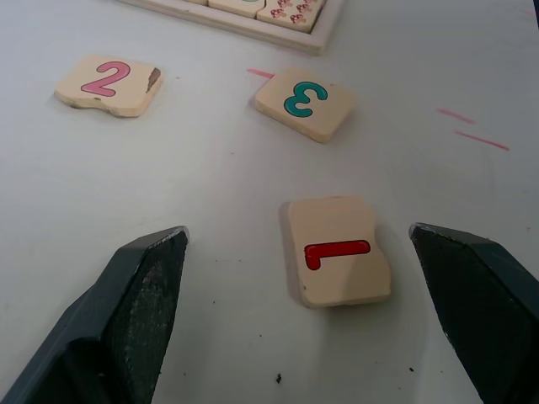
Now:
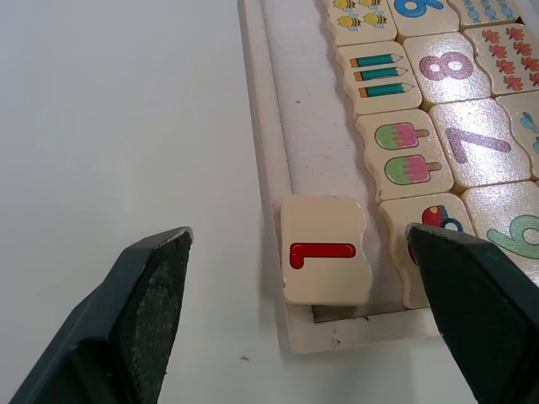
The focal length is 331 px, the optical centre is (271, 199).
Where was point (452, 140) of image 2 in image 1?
out of view
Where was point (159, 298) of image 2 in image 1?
on the gripper
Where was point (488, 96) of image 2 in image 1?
out of view
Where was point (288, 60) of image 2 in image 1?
out of view
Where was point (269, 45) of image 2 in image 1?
out of view
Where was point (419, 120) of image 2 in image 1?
out of view
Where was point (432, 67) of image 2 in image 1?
out of view
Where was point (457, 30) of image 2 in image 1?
out of view
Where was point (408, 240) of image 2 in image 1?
on the gripper
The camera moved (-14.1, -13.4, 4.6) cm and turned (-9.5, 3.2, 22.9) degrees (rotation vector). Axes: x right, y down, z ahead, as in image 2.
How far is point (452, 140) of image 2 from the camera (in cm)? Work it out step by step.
In image 1: out of view, so can't triangulate
Depth ≈ 12.2 cm
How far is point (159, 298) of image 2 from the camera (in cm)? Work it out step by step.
In image 1: it moves with the camera, so can't triangulate
Depth ≈ 7.5 cm
